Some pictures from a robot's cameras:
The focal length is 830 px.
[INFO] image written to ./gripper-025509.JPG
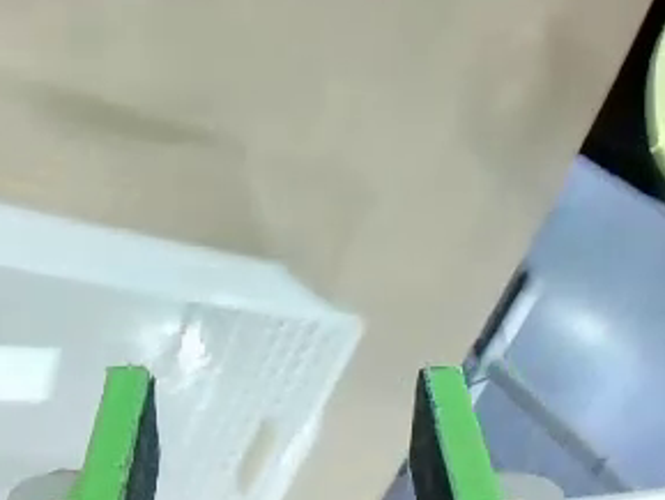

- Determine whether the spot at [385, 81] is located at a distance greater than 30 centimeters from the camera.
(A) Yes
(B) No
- (A)
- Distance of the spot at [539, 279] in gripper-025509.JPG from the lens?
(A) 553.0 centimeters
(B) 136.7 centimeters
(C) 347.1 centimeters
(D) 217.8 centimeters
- (D)
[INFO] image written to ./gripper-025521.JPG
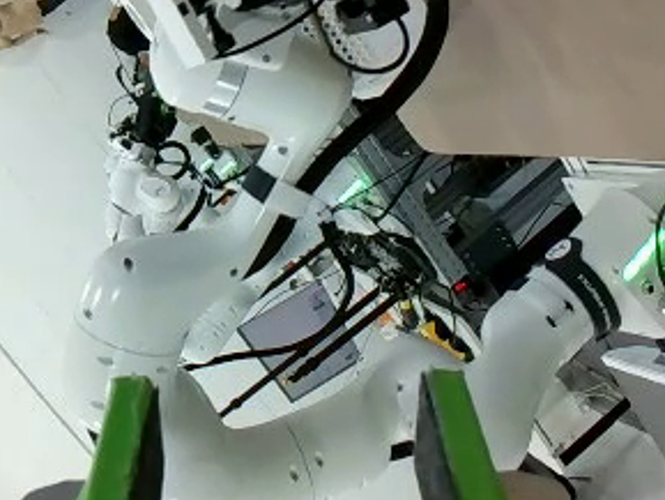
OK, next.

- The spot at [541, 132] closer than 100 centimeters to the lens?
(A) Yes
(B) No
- (A)
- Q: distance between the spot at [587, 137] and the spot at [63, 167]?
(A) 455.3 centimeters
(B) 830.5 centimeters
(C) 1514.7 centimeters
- (A)
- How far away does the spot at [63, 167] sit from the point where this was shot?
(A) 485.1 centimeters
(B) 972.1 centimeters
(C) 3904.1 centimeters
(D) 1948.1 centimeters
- (A)
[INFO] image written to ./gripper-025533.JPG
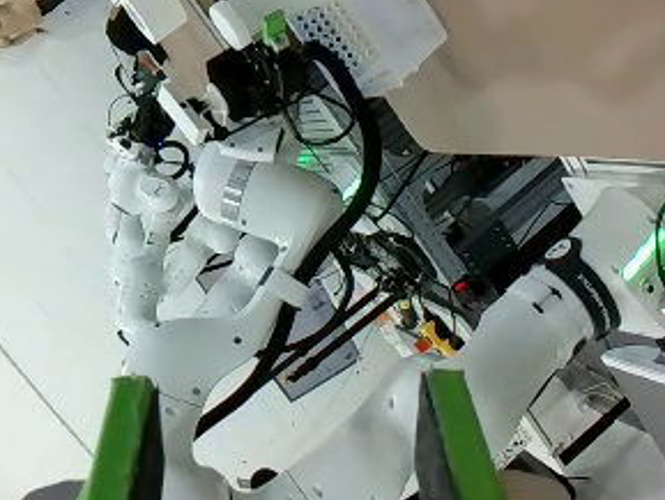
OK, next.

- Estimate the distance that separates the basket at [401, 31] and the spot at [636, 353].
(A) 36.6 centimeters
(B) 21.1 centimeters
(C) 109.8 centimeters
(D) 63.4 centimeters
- (D)
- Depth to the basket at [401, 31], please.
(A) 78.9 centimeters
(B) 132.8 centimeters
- (A)
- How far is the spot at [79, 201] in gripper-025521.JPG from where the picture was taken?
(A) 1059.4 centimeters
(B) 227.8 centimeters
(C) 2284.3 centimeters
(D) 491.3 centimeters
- (D)
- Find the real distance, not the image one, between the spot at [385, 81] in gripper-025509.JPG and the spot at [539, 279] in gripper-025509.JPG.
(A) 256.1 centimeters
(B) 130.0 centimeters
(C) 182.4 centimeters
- (C)
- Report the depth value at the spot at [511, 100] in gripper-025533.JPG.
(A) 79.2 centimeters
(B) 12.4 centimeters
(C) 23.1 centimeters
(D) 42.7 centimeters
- (A)
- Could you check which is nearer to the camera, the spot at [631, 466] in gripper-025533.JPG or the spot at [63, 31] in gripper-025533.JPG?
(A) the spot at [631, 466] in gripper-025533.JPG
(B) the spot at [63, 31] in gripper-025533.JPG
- (A)
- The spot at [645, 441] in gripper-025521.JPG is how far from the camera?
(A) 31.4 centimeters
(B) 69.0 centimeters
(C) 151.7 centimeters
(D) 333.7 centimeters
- (D)
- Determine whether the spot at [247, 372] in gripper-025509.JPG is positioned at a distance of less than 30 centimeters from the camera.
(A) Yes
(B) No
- (B)
